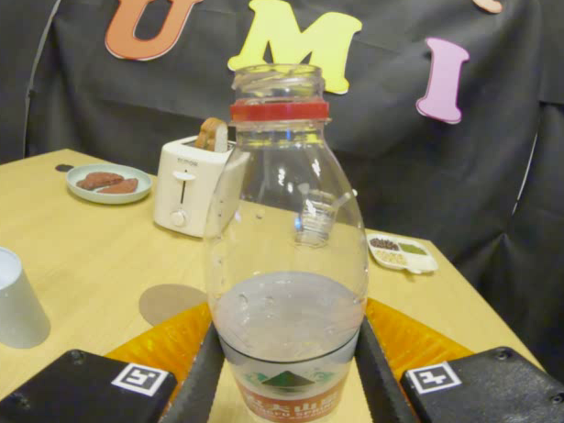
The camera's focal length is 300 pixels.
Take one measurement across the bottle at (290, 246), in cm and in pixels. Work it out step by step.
Physical size ≈ 5.6 cm
Edge pixels: (204, 252), (365, 241)
Apparent size = √((365 − 204)² + (252 − 241)²) = 161 px
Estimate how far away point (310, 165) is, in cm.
9.3
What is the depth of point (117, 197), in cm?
53.0
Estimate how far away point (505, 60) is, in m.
0.756
